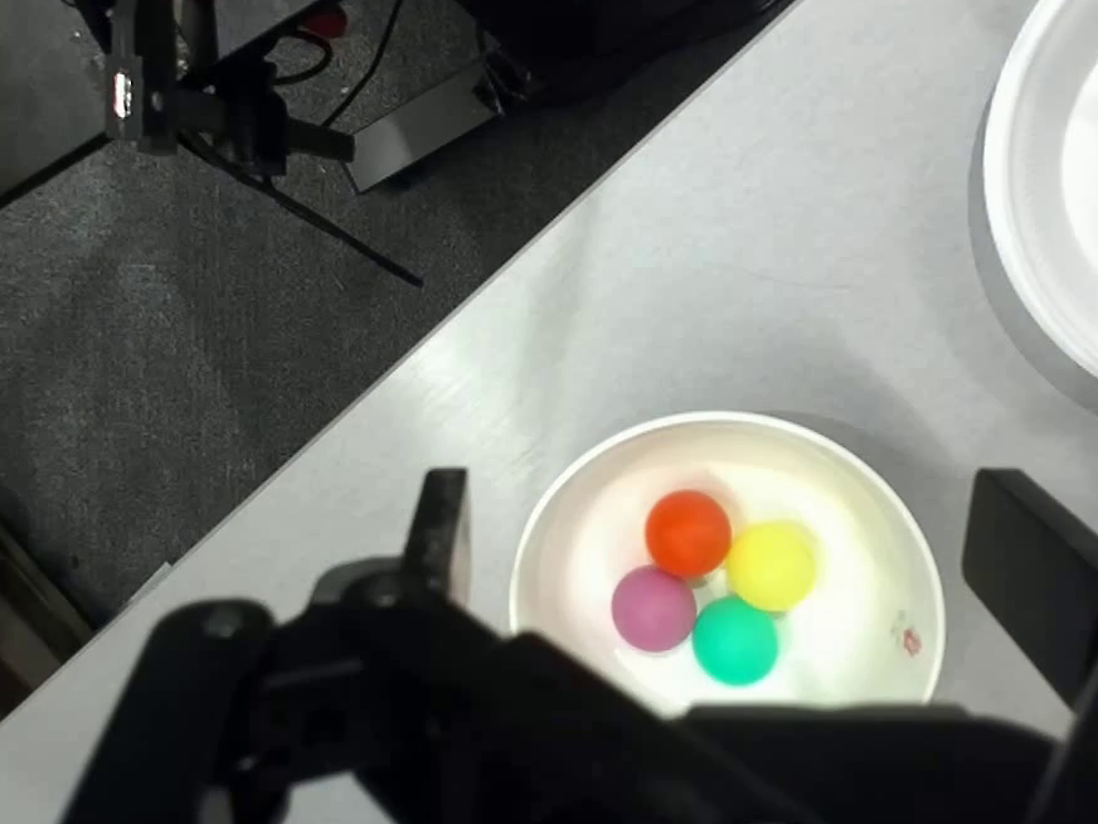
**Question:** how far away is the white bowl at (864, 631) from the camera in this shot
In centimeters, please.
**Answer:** 40.3 centimeters

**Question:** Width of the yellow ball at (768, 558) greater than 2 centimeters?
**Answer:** yes

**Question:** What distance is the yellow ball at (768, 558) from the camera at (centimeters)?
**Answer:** 40.7 centimeters

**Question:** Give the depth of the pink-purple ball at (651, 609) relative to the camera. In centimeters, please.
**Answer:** 41.8 centimeters

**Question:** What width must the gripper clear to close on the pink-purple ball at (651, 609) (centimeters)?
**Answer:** 3.8 centimeters

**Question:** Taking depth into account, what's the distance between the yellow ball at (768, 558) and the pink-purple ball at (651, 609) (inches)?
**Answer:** 2.2 inches

